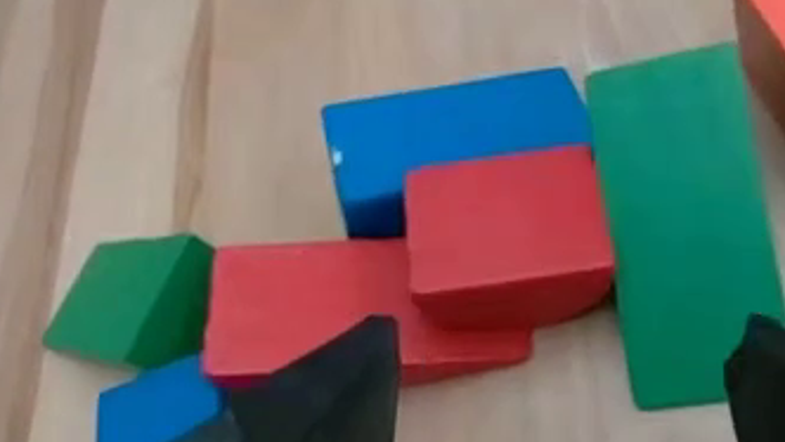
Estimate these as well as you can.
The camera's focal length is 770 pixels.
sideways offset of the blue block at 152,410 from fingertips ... left: 8.1 cm
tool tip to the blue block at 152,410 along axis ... 3.5 cm
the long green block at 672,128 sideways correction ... right: 2.2 cm
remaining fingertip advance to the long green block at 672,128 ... 4.6 cm
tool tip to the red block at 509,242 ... 3.9 cm
